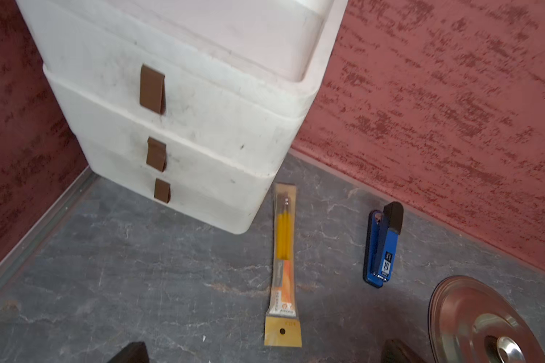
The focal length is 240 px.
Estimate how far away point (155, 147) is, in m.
0.276
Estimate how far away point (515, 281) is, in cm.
54.8
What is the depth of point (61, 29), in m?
0.206
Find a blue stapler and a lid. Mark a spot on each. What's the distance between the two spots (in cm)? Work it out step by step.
Blue stapler: at (384, 220), depth ≈ 45.7 cm
Lid: at (486, 347), depth ≈ 42.5 cm
Offset in the image plane ≈ 26.2 cm
Depth offset = 45.7 - 42.5 = 3.2 cm
Total distance = √(offset in the image plane² + depth offset²) = √(26.2² + 3.2²) = 26.4 cm
